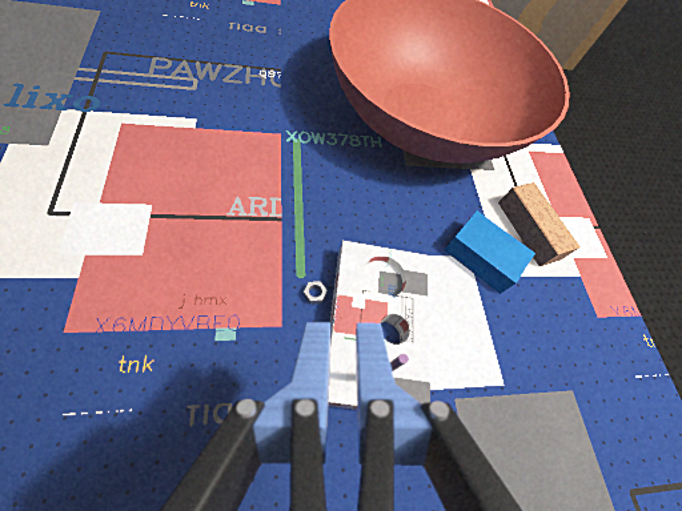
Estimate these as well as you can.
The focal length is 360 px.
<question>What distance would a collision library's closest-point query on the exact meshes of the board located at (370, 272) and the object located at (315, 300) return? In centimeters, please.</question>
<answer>~0.5 centimetres</answer>
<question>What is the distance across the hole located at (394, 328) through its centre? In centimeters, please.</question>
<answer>~1.9 centimetres</answer>
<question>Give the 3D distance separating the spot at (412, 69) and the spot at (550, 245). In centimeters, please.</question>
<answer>~21.4 centimetres</answer>
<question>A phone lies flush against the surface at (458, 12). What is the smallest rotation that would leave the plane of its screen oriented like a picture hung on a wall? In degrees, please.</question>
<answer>~20°</answer>
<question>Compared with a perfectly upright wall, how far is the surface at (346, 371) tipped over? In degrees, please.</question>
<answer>~90°</answer>
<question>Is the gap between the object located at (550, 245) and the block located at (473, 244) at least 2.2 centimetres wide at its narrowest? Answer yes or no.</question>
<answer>no</answer>
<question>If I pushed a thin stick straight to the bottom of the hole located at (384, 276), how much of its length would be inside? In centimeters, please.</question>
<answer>~0.7 centimetres</answer>
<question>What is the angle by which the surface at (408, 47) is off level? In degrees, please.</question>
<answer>~44°</answer>
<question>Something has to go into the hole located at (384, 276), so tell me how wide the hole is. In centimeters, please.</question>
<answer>~2.9 centimetres</answer>
